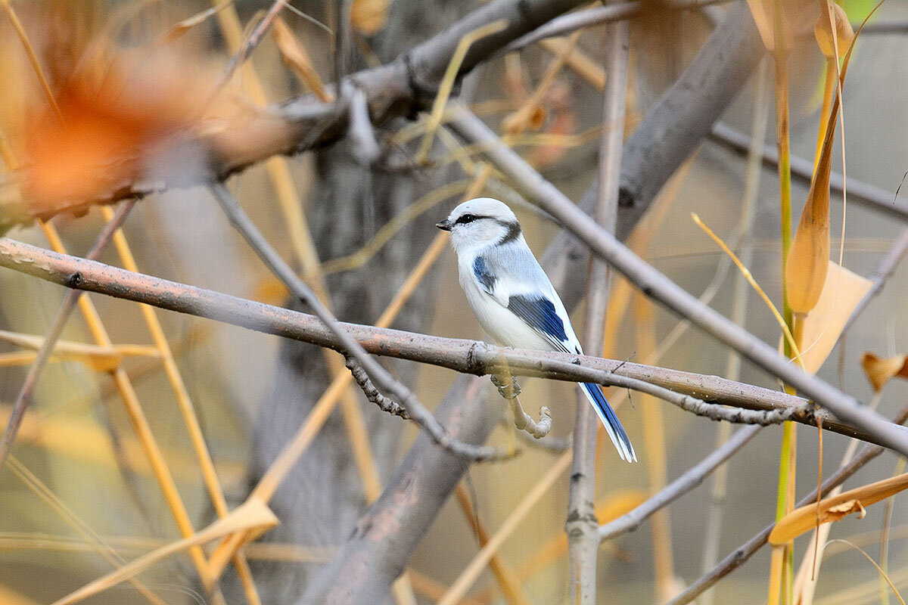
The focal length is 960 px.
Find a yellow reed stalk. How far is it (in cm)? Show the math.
Location: (326, 404)
Endpoints: (214, 569), (446, 235)
Apparent size = √((446 − 214)² + (569 − 235)²) = 407 px
Actual size ≈ 20.0 cm
Depth = focal length × actual size / apparent size = 960 × 20.0 / 407 = 47.2 cm
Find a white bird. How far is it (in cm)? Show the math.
Location: (517, 294)
Endpoints: (458, 207), (632, 460)
Apparent size = √((632 − 458)² + (460 − 207)²) = 307 px
Actual size ≈ 13.7 cm
Depth = focal length × actual size / apparent size = 960 × 13.7 / 307 = 42.8 cm
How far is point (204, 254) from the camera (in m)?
0.590
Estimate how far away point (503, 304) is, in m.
0.423
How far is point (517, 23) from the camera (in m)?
0.451
